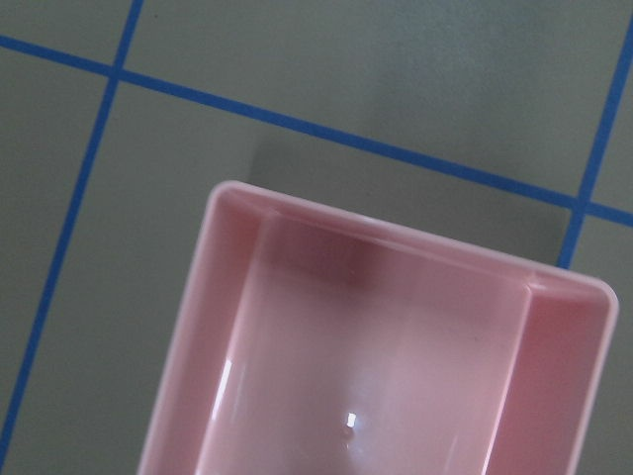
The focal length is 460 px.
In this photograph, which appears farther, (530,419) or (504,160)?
(504,160)

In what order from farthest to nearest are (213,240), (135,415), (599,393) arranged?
(135,415), (599,393), (213,240)

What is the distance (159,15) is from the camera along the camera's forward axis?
1.319ft

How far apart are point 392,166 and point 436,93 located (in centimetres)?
7.0

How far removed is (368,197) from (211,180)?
135 millimetres

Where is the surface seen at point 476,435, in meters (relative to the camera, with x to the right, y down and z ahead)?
(0.125, 0.158, 0.362)

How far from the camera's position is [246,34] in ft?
1.289

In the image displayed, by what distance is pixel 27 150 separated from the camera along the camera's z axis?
41.2 cm

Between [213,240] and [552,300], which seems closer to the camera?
[213,240]

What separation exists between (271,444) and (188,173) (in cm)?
23.9

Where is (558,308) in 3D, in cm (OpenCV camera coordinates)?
(16.9, 5.1, 32.1)

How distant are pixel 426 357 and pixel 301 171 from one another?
0.183m

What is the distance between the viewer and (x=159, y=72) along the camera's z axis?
0.400 meters

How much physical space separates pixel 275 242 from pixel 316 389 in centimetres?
12.5

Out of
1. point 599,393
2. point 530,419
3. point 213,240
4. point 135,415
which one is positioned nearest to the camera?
point 213,240

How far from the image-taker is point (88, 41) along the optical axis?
0.409 meters

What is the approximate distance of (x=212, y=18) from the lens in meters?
0.397

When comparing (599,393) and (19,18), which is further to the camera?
(19,18)

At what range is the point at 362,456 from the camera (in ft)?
1.216

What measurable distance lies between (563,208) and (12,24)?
1.668ft

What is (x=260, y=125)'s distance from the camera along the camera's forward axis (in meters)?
0.389

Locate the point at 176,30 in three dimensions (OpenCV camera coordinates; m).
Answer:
(-0.123, -0.180, 0.400)

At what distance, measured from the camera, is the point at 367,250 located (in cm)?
37.4
